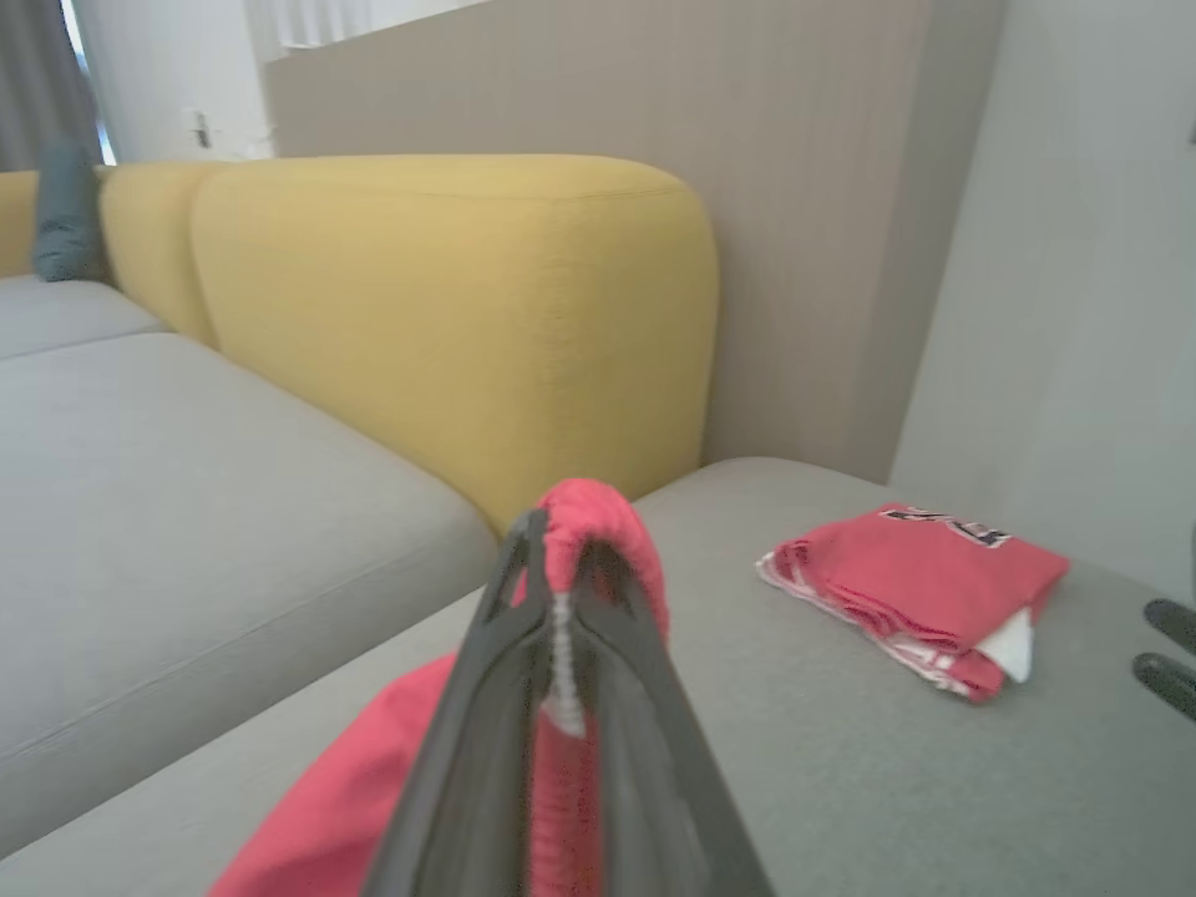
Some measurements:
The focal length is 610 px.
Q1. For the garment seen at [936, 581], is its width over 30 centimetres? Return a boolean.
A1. False

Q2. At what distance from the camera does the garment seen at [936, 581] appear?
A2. 45 centimetres.

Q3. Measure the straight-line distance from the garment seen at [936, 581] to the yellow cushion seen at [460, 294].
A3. 52 centimetres.

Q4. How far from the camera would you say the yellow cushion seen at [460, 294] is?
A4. 66 centimetres.

